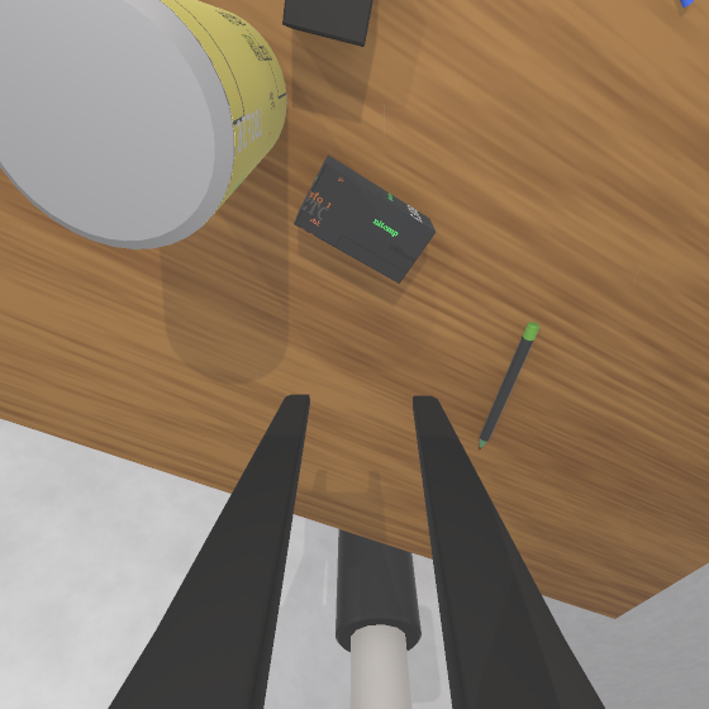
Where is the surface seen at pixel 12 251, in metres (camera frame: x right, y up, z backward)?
(-0.196, 0.059, -0.258)

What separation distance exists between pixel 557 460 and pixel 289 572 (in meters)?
0.414

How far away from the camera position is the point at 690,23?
7.91 inches

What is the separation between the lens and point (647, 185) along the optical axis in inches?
9.41

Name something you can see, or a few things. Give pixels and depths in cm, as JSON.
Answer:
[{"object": "can", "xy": [133, 113], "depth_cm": 11.2}, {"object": "box", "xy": [363, 220], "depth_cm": 22.5}, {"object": "pen", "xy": [509, 381], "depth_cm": 30.2}]

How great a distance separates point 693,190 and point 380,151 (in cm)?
16.8

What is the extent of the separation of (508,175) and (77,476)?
597 millimetres

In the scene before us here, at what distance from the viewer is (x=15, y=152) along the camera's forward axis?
117 millimetres

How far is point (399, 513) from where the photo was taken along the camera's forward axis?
388 mm

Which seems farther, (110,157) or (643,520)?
(643,520)

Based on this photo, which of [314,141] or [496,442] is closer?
[314,141]

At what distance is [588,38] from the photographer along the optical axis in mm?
204

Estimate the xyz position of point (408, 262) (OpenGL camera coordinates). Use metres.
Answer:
(0.028, 0.048, -0.237)

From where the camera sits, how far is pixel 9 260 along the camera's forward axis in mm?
261

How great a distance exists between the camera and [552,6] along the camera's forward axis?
198 mm

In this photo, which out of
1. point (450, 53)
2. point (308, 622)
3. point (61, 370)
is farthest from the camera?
point (308, 622)

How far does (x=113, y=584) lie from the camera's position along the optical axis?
498 millimetres

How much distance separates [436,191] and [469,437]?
7.23 inches
